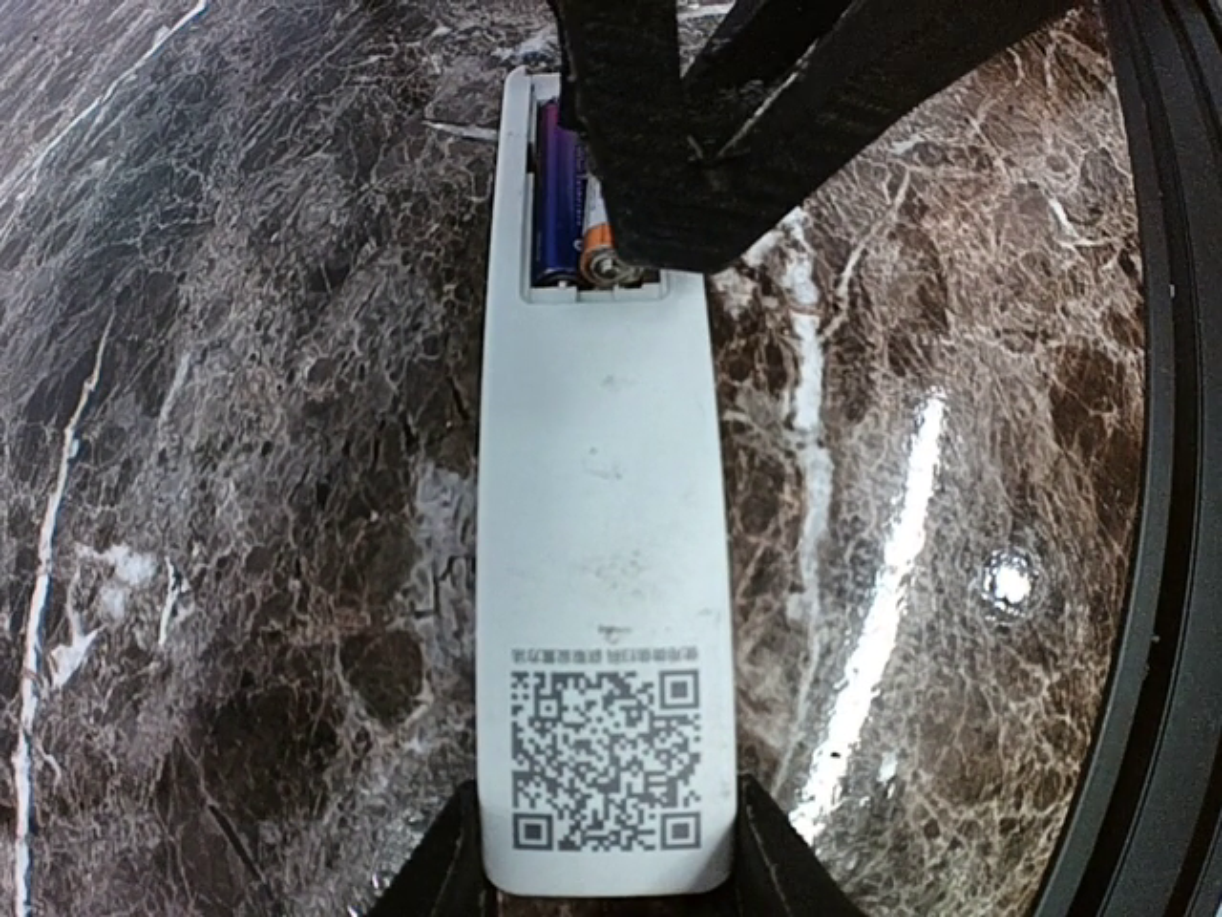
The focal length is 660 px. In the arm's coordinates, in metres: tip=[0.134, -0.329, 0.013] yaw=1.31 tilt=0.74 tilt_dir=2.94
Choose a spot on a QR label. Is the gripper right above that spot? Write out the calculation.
QR label: pixel (604, 740)
Going straight down, the gripper lands at: (610, 808)
Gap right in the picture: about 0.000 m
Gap up in the picture: about 0.013 m
Picture right, in the arm's axes = (cos(yaw), sin(yaw)) = (cos(1.31), sin(1.31)) = (0.258, 0.966)
Picture up, in the arm's axes = (-sin(yaw), cos(yaw)) = (-0.966, 0.258)
Move = gap right * picture right + gap up * picture up = 0.000 * (0.258, 0.966) + 0.013 * (-0.966, 0.258) = (-0.013, 0.003) m
New position = tip + move = (0.134, -0.329) + (-0.013, 0.003) = (0.121, -0.326) m
Distance to move = sqrt((-0.013)^2 + 0.003^2) = 0.013 m
Lined up (within 0.02 m)? 0.013 < 0.02, so yes
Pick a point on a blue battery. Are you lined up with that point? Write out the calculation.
Blue battery: pixel (558, 148)
Going straight down, the gripper lands at: (610, 808)
Gap right in the picture: about -0.006 m
Gap up in the picture: about 0.113 m
Picture right, in the arm's axes = (cos(yaw), sin(yaw)) = (cos(1.31), sin(1.31)) = (0.258, 0.966)
Picture up, in the arm's axes = (-sin(yaw), cos(yaw)) = (-0.966, 0.258)
Move = gap right * picture right + gap up * picture up = -0.006 * (0.258, 0.966) + 0.113 * (-0.966, 0.258) = (-0.111, 0.023) m
New position = tip + move = (0.134, -0.329) + (-0.111, 0.023) = (0.023, -0.306) m
Distance to move = sqrt((-0.111)^2 + 0.023^2) = 0.113 m
Lined up (within 0.02 m)? 0.113 >= 0.02, so no
